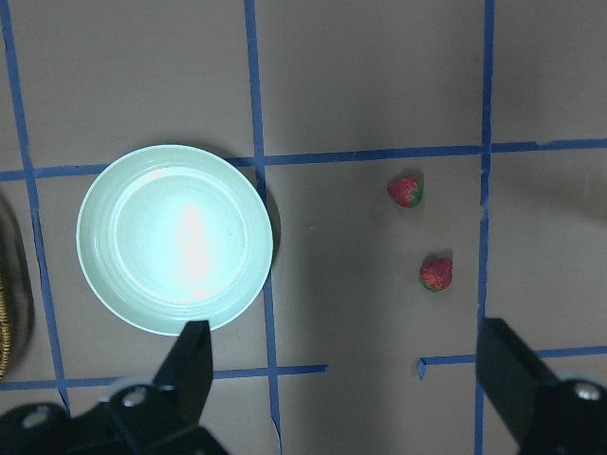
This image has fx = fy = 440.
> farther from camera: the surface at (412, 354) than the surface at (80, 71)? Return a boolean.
true
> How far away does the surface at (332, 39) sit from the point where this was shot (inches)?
around 17.3 in
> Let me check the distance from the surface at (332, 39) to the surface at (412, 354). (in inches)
around 13.8 in
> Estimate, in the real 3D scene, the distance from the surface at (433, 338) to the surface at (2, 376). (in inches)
around 18.4 in
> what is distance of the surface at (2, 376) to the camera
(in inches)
around 18.3 in
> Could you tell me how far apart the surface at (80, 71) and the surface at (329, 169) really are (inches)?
around 10.4 in
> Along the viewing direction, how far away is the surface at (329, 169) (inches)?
around 18.2 in
